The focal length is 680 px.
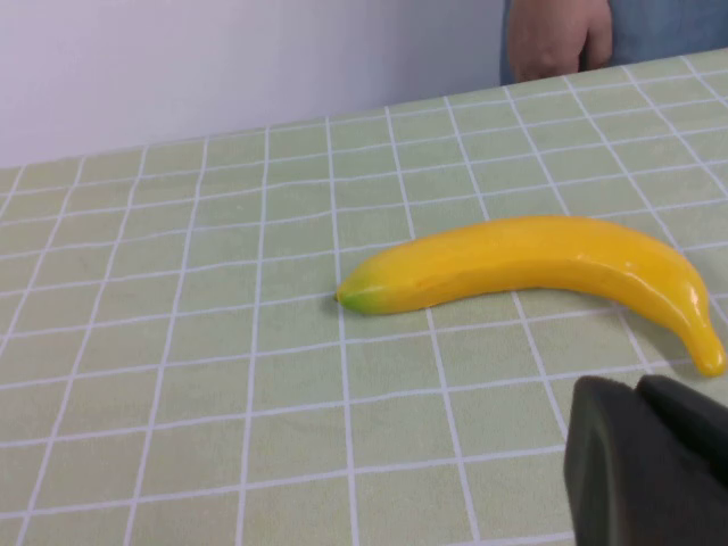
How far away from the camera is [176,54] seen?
2.383 ft

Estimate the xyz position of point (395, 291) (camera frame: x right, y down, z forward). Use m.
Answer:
(0.019, 0.005, 0.368)

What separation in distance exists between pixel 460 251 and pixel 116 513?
0.702ft

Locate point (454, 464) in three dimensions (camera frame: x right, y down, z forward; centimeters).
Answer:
(4.2, 8.1, 30.5)

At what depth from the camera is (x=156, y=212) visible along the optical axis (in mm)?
514

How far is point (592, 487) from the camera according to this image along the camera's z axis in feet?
0.26

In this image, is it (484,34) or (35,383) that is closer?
(35,383)

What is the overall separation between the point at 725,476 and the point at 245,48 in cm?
72.8

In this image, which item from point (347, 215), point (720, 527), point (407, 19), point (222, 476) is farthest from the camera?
point (407, 19)

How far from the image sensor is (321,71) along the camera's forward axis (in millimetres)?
761

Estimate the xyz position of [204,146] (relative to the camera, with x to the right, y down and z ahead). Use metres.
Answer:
(-0.130, -0.114, 0.578)

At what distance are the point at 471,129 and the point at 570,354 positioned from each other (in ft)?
0.76

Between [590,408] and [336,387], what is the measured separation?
0.852 ft

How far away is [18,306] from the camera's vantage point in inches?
17.78

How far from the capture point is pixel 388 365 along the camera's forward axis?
356 millimetres

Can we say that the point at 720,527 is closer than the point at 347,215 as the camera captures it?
Yes

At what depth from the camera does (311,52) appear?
0.75 m

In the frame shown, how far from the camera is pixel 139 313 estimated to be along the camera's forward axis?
1.410 ft

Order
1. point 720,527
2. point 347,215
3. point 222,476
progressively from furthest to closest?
point 347,215, point 222,476, point 720,527

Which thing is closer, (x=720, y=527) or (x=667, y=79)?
(x=720, y=527)

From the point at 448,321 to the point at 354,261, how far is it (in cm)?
8.3

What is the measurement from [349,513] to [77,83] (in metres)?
0.60

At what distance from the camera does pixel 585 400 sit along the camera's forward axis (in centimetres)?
10.2
